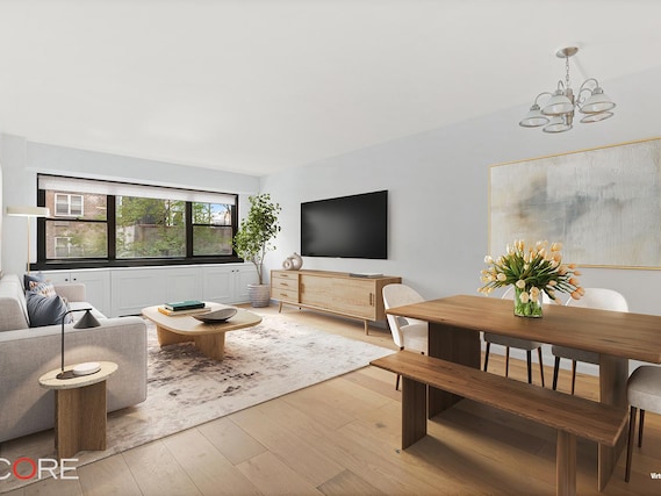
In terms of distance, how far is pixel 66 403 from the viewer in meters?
1.96

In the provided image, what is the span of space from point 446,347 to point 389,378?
845 mm

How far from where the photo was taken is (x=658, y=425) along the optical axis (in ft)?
7.16

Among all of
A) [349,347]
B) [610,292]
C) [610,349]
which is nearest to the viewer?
[610,349]

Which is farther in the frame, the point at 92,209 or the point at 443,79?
the point at 92,209

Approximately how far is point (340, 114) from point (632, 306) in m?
3.10

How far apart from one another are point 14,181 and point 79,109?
5.50ft

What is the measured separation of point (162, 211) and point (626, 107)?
20.6ft

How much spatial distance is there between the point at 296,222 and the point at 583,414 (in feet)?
16.8

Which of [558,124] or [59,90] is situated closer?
[558,124]

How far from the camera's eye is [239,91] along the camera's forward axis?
317 centimetres

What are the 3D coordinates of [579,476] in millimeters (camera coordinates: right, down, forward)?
(1230, 1131, 1727)

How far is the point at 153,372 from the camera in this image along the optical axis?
10.5 ft

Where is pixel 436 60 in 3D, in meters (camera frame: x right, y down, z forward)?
(0.77, -1.36, 2.59)

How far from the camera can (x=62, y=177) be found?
17.3 feet

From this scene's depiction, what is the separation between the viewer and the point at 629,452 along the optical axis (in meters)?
1.66

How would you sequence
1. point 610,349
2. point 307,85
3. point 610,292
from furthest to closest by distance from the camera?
point 307,85 → point 610,292 → point 610,349

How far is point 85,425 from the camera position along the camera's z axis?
2.01m

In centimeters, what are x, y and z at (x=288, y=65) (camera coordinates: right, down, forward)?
(-31, -136, 270)

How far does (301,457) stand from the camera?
1.93 meters

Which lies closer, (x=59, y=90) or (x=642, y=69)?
(x=642, y=69)

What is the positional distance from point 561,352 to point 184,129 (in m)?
4.27

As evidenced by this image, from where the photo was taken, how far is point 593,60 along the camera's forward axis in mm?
2564
